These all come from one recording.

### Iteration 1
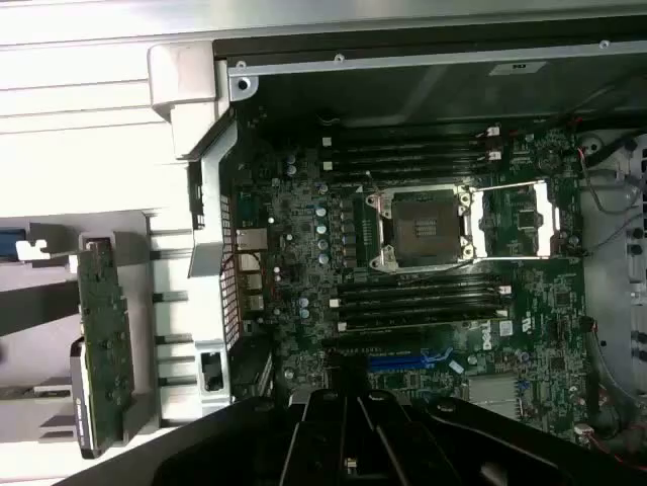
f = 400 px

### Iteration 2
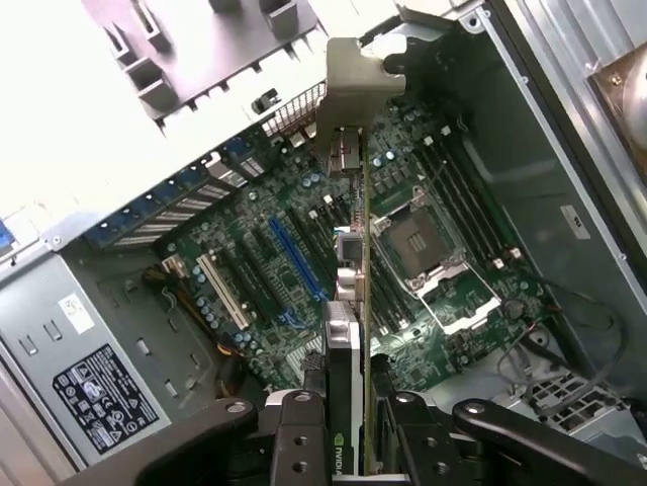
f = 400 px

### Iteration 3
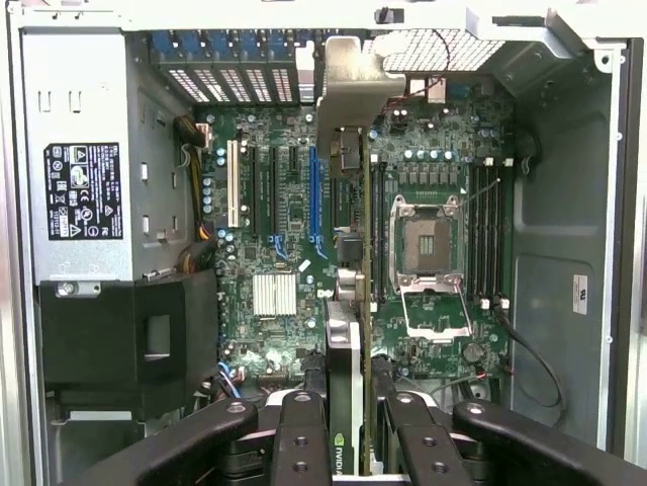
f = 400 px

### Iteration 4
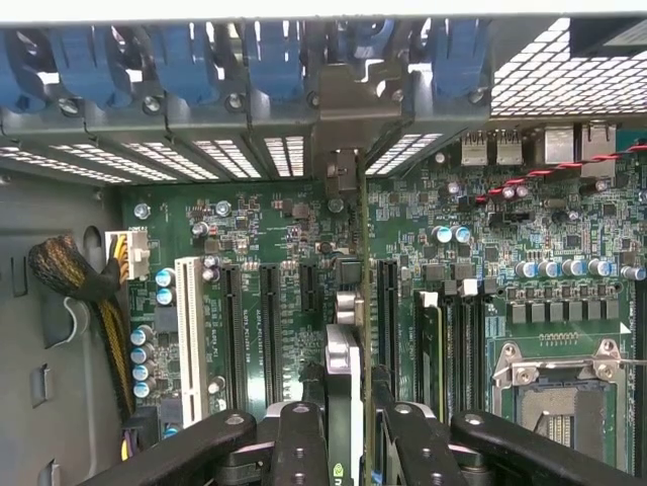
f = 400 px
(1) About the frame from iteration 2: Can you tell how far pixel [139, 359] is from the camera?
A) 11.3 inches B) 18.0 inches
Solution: A) 11.3 inches
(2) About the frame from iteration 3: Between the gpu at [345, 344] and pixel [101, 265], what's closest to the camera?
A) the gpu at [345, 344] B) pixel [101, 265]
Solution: A) the gpu at [345, 344]
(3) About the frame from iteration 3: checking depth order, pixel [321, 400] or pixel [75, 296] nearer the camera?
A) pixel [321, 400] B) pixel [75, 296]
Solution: A) pixel [321, 400]
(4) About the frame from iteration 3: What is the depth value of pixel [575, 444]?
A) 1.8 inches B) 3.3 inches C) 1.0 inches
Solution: B) 3.3 inches
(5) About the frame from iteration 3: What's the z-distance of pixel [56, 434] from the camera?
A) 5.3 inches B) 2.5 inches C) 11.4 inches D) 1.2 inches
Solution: C) 11.4 inches
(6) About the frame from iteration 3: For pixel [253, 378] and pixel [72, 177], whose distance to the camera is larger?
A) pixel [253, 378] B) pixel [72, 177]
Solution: A) pixel [253, 378]
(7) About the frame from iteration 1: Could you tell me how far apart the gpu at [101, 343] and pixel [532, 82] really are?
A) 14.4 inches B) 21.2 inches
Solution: A) 14.4 inches
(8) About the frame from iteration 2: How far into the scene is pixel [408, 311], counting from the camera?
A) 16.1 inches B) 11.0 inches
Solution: A) 16.1 inches
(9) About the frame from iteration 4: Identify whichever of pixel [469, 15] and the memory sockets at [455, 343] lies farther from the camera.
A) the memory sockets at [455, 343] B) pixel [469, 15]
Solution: A) the memory sockets at [455, 343]
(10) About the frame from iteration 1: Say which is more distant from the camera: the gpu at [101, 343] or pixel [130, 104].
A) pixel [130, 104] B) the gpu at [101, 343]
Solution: A) pixel [130, 104]
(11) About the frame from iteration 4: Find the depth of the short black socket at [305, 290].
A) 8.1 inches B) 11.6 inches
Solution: A) 8.1 inches
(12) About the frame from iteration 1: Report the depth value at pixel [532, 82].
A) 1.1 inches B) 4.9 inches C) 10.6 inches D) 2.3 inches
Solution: C) 10.6 inches
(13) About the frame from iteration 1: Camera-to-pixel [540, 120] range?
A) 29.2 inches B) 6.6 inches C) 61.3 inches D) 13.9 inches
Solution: D) 13.9 inches
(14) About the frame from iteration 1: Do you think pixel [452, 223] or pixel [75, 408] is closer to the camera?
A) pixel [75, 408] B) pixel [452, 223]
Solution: A) pixel [75, 408]
